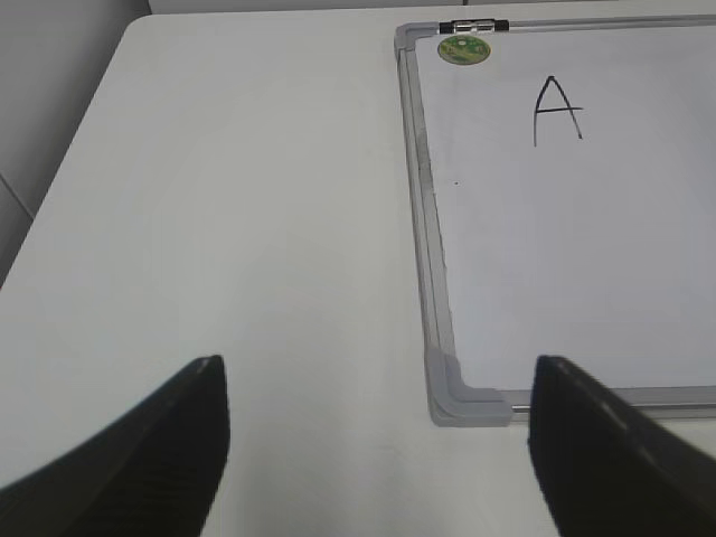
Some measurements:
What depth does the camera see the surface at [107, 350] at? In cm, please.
38.0 cm.
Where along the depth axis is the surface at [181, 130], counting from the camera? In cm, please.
52.4 cm.
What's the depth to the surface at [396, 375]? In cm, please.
36.2 cm.
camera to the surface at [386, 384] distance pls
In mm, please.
358 mm.
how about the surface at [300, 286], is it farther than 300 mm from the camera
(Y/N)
Y.
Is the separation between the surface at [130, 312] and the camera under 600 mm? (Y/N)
Y.
